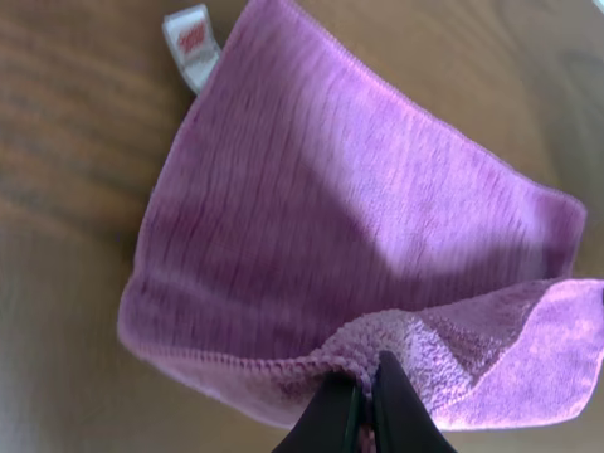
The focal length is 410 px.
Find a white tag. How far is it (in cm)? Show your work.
Pixel: (186, 25)
Edges: (174, 56), (215, 43)
Apparent span = √((215 − 174)² + (56 − 43)²) = 43 px
Actual span ≈ 1.9 cm
Distance from the camera = focal length × actual span ÷ apparent span = 410 × 1.9 ÷ 43 = 18.1 cm
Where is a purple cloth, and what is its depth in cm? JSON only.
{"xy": [349, 239], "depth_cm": 21.7}
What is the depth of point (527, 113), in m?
0.346
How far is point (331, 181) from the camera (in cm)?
21.4
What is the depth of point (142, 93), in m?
0.166
